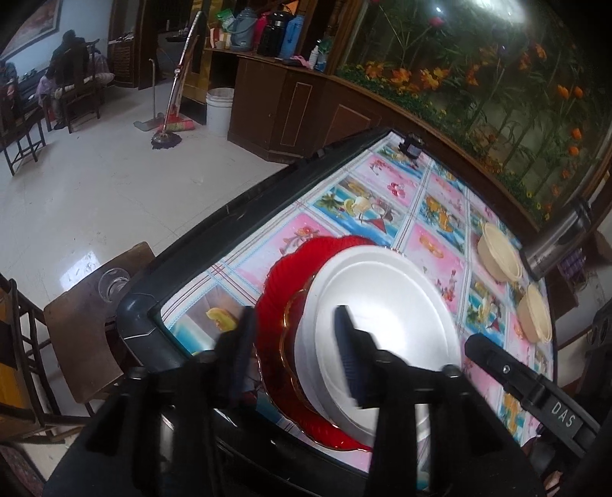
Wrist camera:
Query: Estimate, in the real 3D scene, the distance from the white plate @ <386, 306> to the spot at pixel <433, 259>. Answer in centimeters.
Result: around 20.0 cm
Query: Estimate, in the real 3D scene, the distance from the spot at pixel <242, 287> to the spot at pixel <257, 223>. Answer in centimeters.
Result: around 8.6 cm
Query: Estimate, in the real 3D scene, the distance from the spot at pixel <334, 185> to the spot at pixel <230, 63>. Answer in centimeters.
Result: around 189.5 cm
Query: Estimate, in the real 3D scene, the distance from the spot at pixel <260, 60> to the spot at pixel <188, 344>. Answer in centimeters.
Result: around 159.5 cm
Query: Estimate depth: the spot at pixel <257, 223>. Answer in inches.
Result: around 10.9 in
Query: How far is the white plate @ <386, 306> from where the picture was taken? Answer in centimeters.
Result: around 19.0 cm
